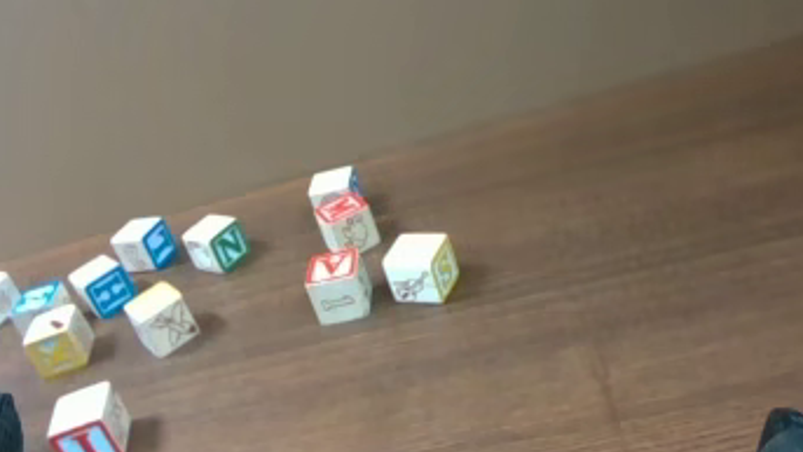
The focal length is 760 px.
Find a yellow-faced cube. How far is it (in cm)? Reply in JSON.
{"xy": [59, 336], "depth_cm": 47.5}
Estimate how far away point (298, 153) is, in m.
0.645
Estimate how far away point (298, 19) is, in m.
0.594
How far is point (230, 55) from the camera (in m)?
0.605
